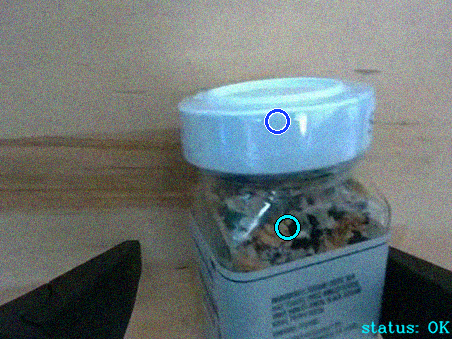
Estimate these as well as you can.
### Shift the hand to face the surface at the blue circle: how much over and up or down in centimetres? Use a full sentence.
Lining the jaws up with the surface at the blue circle requires a translation of 0.1cm right and 4.6cm up.

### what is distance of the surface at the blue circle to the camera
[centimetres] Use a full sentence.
Looking through the camera, the surface at the blue circle is about 6.2cm away.

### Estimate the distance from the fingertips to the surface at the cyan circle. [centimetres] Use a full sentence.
Measured from the fingertips, the surface at the cyan circle is 4.1cm away.

